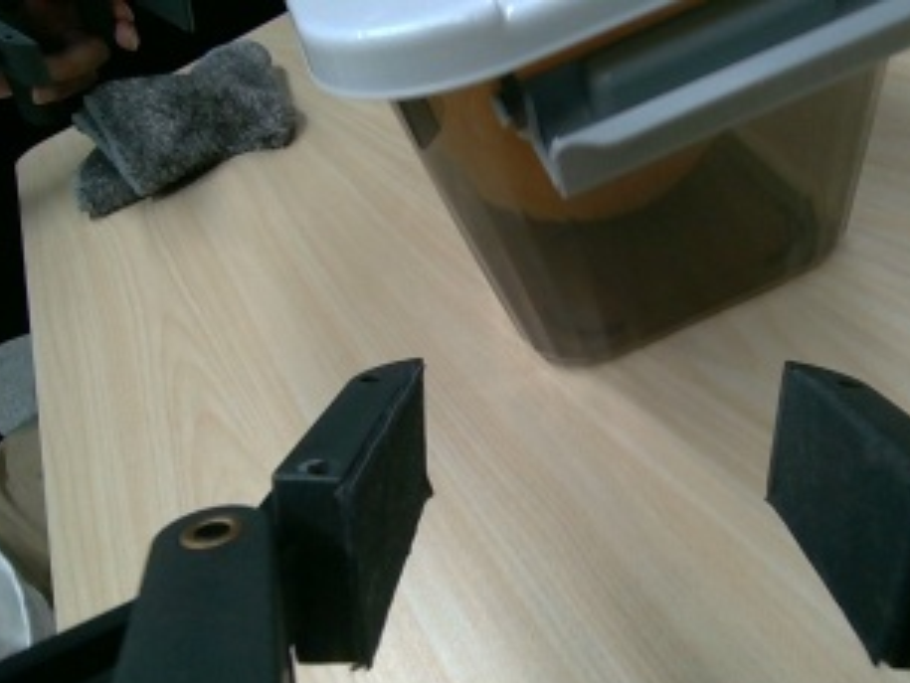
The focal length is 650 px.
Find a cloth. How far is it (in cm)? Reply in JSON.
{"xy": [180, 120], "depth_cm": 40.3}
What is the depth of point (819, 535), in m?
0.088
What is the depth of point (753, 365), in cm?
21.4
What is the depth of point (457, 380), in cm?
24.6
